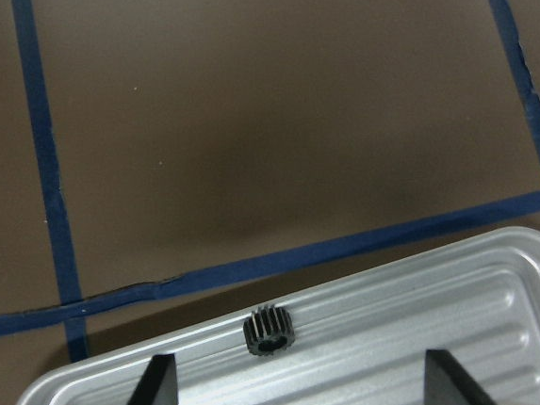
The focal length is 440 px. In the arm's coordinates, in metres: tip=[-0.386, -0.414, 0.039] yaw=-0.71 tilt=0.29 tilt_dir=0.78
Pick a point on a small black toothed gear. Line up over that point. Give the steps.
Small black toothed gear: pixel (269, 328)
Where the gripper would land: (290, 350)
Gap right in the image ≈ -0.010 m
Gap up in the image ≈ 0.011 m
Image right, in the arm's axes = (cos(yaw), sin(yaw)) = (cos(-0.71), sin(-0.71)) = (0.758, -0.652)
Image up, in the arm's axes = (-sin(yaw), cos(yaw)) = (0.652, 0.758)
Move = gap right * image right + gap up * image up = -0.010 * (0.758, -0.652) + 0.011 * (0.652, 0.758) = (0.000, 0.015) m
New position = tip + move = (-0.386, -0.414) + (0.000, 0.015) = (-0.386, -0.399) m
Length of the move = sqrt(0.000^2 + 0.015^2) = 0.015 m
Lined up before moving (within 0.02 m)? 0.015 < 0.02, so yes
